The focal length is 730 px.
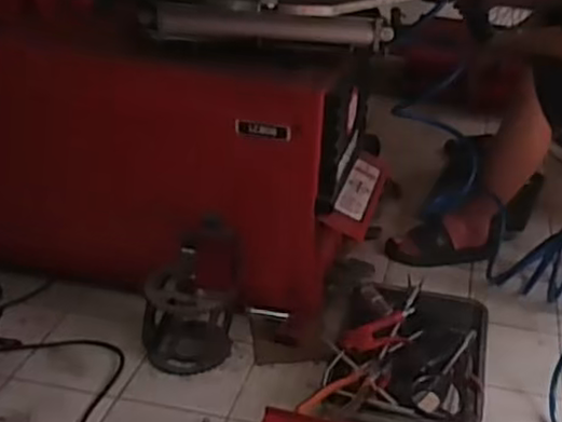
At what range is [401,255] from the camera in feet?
5.721

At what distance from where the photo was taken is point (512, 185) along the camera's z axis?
1.609 metres

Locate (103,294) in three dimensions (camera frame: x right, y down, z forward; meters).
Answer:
(-0.370, 0.175, 1.643)

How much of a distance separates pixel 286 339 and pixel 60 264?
53.6 cm

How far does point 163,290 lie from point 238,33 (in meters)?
0.479

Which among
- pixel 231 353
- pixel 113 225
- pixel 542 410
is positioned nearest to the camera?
pixel 542 410

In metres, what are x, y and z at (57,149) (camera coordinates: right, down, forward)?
(-0.457, -0.131, 1.611)

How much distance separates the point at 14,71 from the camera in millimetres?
1534

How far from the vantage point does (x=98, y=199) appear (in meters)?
1.634

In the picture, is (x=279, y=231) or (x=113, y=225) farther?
(x=113, y=225)

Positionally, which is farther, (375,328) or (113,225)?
(113,225)

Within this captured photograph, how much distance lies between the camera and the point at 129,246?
1.646 m

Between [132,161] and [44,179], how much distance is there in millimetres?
187

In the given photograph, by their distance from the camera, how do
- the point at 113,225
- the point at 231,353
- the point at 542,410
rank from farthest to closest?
the point at 113,225
the point at 231,353
the point at 542,410

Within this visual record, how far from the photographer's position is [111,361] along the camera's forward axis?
4.678 feet

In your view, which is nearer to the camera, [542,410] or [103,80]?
[542,410]

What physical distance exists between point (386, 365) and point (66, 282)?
0.733 m

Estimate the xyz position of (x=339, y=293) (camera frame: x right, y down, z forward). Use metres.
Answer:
(0.125, 0.172, 1.539)

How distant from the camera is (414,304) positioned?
4.669 ft

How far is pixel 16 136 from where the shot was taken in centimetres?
159.3

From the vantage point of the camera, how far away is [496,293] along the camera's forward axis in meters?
1.593

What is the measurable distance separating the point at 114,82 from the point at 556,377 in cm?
105.2

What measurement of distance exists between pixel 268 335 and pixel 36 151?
618 mm
